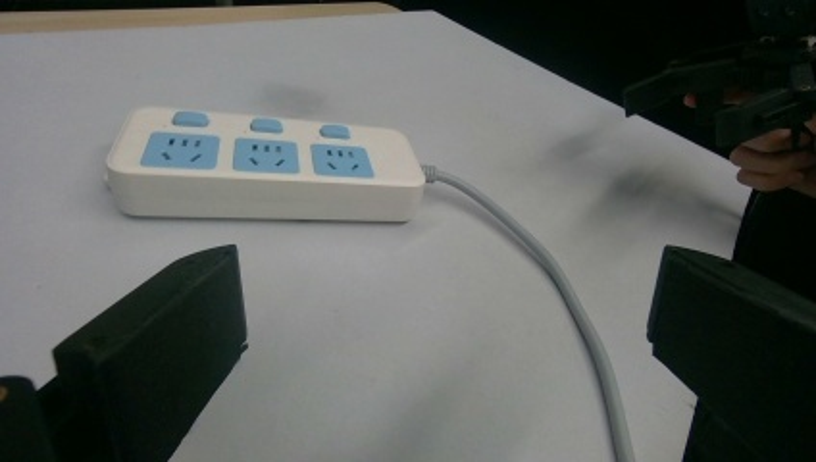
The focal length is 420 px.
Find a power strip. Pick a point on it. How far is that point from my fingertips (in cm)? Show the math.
Where the fingertips would meet: at (443, 258), depth ≈ 11.4 cm
Power strip: at (199, 164), depth ≈ 21.4 cm
Ahead = object depth − fingertip depth = 21.4 − 11.4 = 10.0 cm
Right of the fingertips ≈ -11.7 cm
Down from the fingertips ≈ -4.2 cm
Total distance = √(ahead² + right² + down²) = √(10.0² + (-11.7)² + (-4.2)²) = 16.0 cm
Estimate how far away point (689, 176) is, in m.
0.440
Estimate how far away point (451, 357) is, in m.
0.206
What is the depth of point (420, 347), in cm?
20.5
